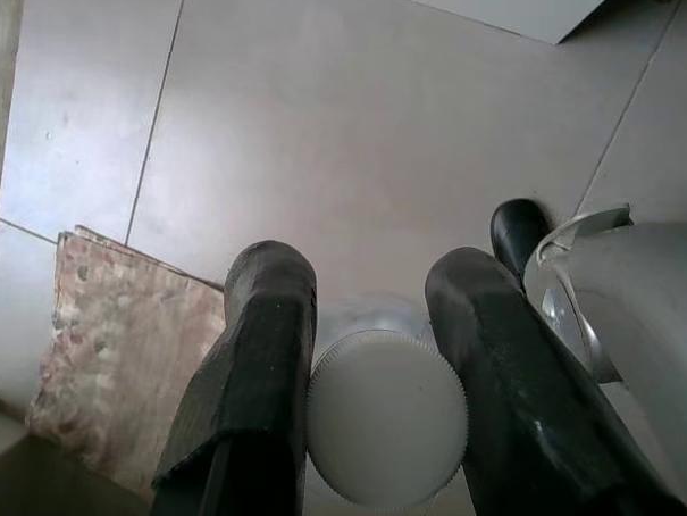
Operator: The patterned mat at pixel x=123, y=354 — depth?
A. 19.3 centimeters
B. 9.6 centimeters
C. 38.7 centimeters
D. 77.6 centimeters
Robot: D
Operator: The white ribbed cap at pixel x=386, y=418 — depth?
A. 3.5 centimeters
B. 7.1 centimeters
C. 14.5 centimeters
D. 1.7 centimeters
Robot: B
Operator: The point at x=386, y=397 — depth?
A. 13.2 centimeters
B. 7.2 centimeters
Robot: B
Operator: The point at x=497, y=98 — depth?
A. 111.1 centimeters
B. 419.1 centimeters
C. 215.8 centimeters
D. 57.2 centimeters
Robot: D
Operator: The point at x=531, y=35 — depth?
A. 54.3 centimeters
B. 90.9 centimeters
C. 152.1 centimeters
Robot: A
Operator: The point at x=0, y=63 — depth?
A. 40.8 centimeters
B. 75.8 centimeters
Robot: B
